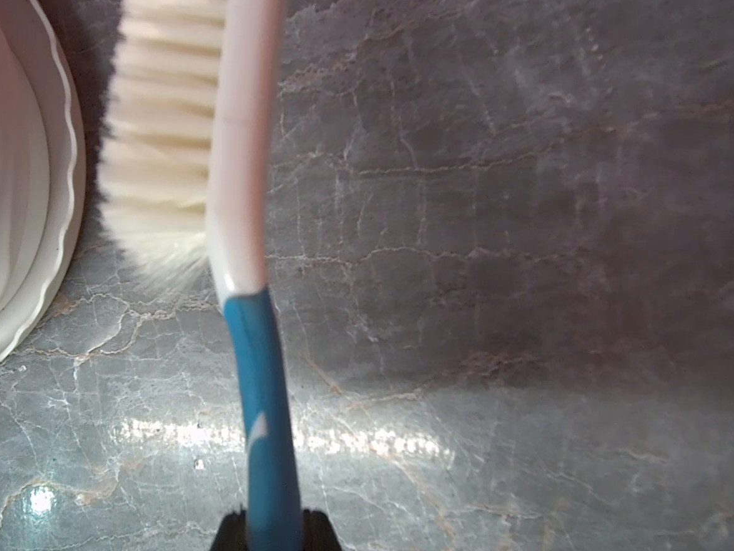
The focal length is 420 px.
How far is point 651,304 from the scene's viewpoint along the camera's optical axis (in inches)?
7.17

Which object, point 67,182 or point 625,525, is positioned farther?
point 625,525

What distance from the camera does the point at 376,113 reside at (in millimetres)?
178

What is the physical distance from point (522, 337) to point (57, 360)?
8.19 inches

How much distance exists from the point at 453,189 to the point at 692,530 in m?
0.148

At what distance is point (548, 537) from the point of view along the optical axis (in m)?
0.184

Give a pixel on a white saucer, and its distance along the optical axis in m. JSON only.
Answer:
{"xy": [61, 144], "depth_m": 0.161}

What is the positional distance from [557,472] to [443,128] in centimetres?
13.3

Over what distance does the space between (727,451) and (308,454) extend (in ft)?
0.503

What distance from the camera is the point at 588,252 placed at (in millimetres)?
181

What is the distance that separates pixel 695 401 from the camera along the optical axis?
0.602 feet

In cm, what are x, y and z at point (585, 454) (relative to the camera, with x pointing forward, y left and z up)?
(18.3, -8.1, -6.5)

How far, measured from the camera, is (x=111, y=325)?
176 millimetres

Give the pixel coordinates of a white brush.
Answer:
[241,125]

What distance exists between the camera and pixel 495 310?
0.181m

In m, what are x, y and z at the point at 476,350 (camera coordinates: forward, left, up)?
(0.181, -0.041, -0.029)

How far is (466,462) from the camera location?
0.598 feet
